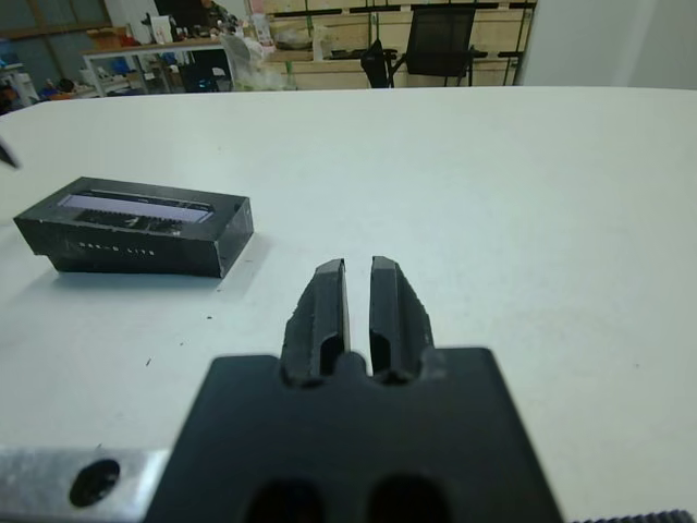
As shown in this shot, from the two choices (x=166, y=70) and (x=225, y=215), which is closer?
(x=225, y=215)

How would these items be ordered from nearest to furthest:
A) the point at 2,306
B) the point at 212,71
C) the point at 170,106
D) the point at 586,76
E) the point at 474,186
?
the point at 2,306 → the point at 474,186 → the point at 170,106 → the point at 586,76 → the point at 212,71

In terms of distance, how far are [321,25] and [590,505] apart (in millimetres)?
2964

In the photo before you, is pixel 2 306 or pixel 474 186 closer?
pixel 2 306

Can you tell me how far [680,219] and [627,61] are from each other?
221.0 cm

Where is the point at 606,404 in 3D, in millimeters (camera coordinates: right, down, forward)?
(90, 46, 118)

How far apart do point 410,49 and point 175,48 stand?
201.5 centimetres

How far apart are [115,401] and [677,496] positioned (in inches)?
7.64

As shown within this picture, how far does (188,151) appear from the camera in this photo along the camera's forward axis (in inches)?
14.39

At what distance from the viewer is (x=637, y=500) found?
0.093 m

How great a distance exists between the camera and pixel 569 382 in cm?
12.5

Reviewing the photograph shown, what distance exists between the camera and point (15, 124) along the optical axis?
53.8cm

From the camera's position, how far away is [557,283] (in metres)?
0.170

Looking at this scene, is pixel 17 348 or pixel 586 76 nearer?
pixel 17 348

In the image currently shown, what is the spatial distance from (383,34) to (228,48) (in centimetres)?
108.6

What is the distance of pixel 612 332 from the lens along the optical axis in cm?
14.3

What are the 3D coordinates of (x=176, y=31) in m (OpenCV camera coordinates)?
(-1.696, -2.306, 2.945)

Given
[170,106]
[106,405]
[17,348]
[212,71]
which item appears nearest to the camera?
[106,405]

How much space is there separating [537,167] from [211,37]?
3642 millimetres

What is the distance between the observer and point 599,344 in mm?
138

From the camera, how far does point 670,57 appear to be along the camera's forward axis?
1.545 meters

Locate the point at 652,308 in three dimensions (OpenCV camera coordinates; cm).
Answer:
(14.1, 1.4, 15.3)

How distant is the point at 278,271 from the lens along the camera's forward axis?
18.5 cm
